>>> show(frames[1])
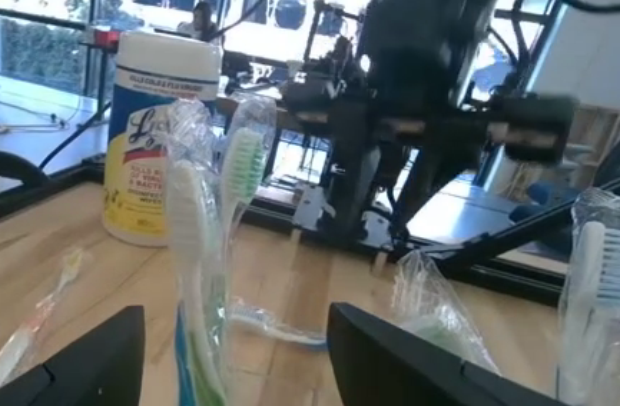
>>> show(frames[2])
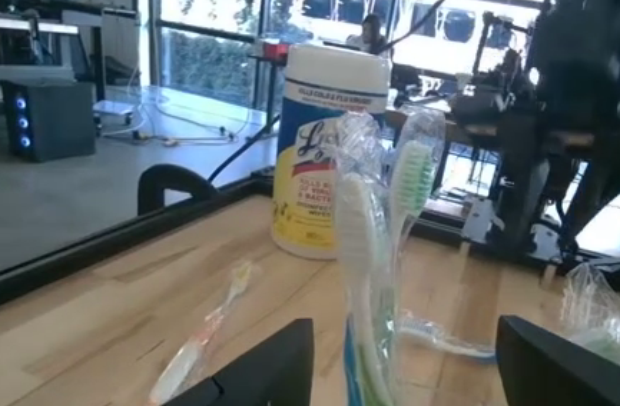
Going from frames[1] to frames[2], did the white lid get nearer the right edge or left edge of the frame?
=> Right edge.
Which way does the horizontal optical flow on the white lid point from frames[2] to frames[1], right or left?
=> Left.
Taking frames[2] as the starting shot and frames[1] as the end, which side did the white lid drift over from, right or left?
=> Right.
